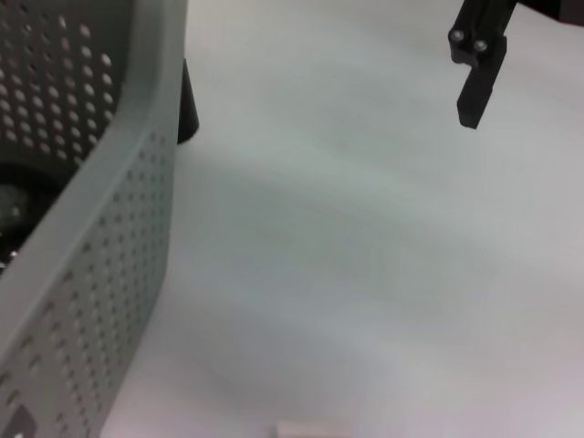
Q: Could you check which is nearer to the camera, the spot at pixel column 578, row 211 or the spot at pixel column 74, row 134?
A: spot at pixel column 74, row 134
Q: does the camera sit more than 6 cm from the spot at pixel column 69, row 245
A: yes
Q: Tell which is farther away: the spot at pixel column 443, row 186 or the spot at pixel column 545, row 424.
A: spot at pixel column 443, row 186
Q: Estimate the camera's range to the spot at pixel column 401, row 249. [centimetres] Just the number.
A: 34.6
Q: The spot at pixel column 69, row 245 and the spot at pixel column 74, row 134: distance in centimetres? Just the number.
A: 18.3
